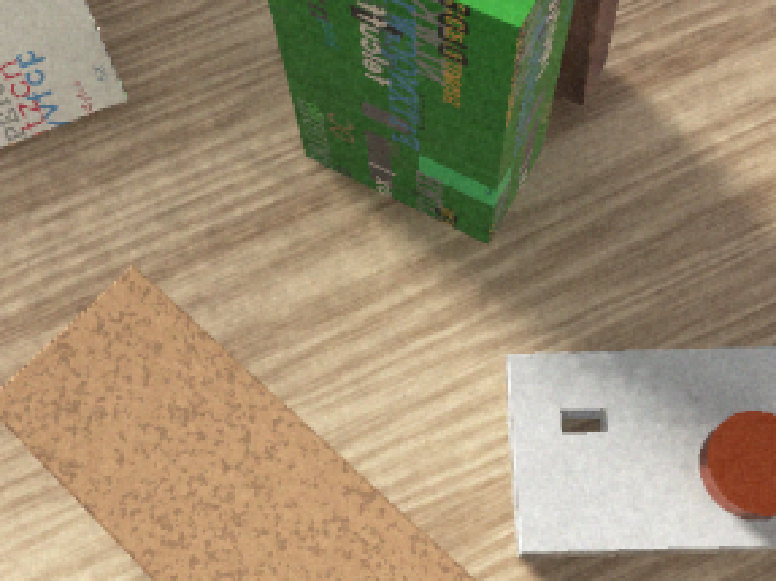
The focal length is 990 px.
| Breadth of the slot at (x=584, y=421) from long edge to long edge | 0.6 centimetres |
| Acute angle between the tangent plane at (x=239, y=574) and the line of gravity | 90° |
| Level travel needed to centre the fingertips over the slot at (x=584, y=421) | 7.5 centimetres |
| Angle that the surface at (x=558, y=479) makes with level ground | 0° |
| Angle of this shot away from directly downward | 21° |
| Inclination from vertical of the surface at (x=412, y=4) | 0° |
